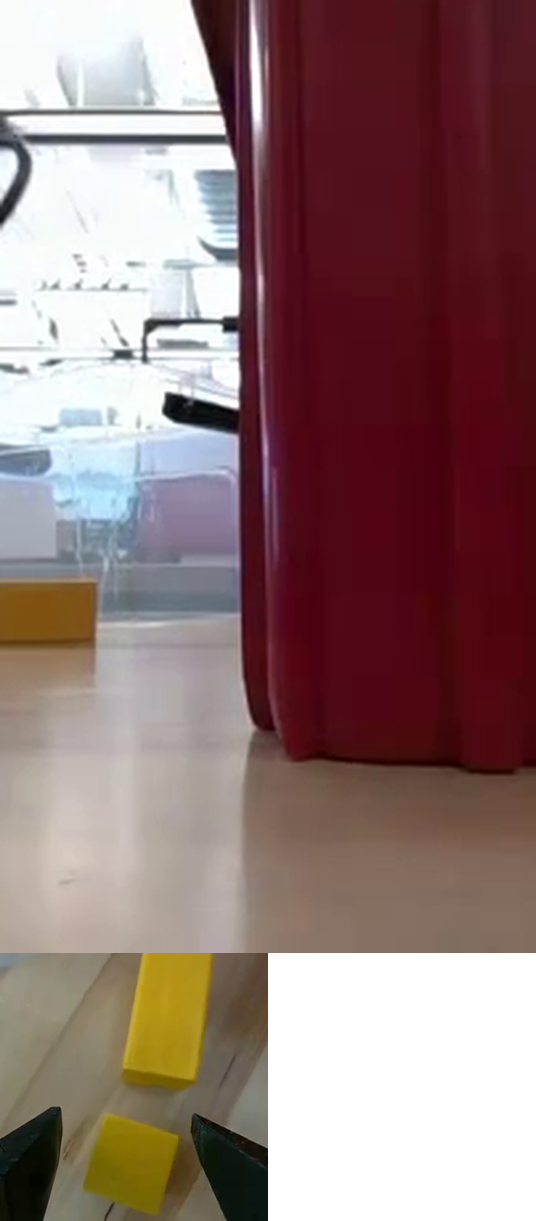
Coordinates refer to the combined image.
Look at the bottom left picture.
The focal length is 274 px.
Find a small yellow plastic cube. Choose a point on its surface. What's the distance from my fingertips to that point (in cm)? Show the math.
Where the fingertips would meet: at (124, 1119), depth ≈ 11.0 cm
Small yellow plastic cube: at (131, 1163), depth ≈ 10.4 cm
Forward = object depth - fingertip depth = 10.4 - 11.0 = -0.6 cm
Right of the fingertips ≈ 0.2 cm
Down from the fingertips ≈ 1.6 cm
Distance = sqrt(forward^2 + right^2 + down^2) = sqrt((-0.6)^2 + 0.2^2 + 1.6^2) = 1.7 cm
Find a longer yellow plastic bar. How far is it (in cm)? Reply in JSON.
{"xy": [169, 1009], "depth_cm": 11.4}
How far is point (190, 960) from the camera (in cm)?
11.6
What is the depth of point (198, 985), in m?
0.114
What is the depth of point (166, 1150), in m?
0.104
